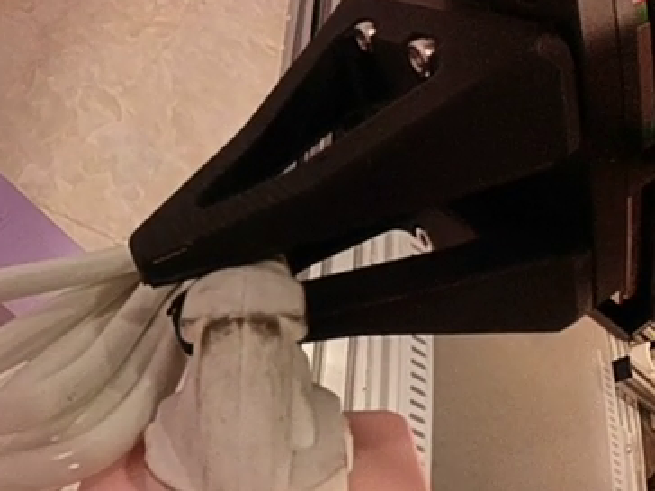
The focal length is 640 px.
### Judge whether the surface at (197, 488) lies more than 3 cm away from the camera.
yes

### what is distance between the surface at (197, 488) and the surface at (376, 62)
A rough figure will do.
Best guess: 9 cm.

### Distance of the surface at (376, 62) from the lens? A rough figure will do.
Roughly 12 cm from the viewpoint.

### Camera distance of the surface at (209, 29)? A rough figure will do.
I'd estimate 48 cm.

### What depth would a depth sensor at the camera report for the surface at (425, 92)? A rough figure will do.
The depth is 10 cm.

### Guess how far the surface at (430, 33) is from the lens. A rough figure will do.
Roughly 11 cm.

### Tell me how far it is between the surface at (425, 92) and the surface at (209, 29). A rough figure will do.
That's roughly 42 cm.

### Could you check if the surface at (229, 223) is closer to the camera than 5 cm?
no

